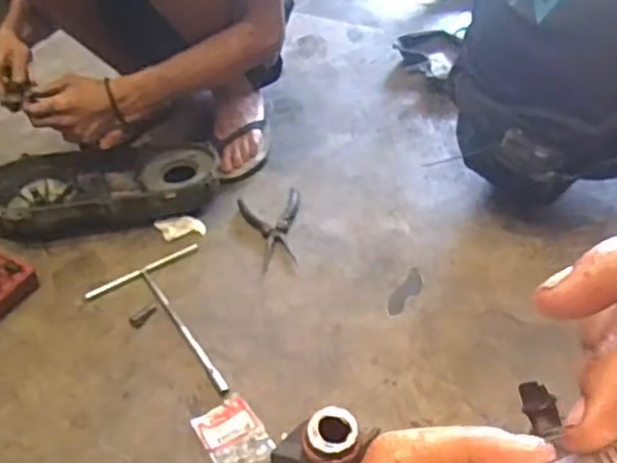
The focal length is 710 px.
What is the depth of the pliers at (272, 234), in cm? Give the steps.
Opposite edges: (291, 187), (291, 260)
True size across the line of sight ≈ 12.2 cm
Size in the image = 260 - 187 = 73 px
Distance = focal length × true size / size in the image = 710 × 12.2 / 73 = 118.7 cm
